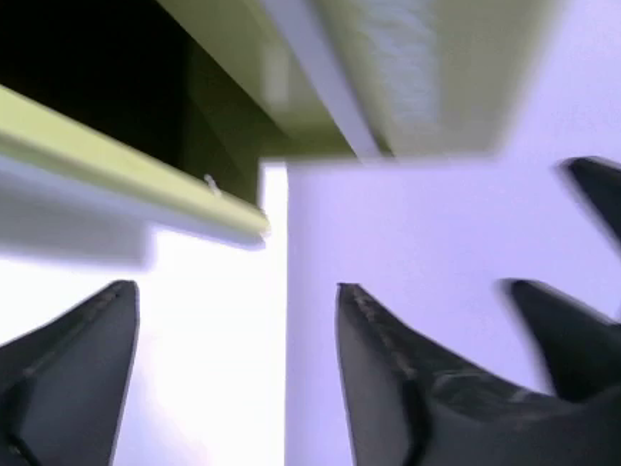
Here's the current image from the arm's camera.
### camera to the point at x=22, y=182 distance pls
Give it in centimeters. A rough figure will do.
14

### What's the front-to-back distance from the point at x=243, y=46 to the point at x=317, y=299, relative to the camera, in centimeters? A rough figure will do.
47

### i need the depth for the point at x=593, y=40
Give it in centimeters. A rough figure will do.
64

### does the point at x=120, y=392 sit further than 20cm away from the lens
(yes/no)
No.

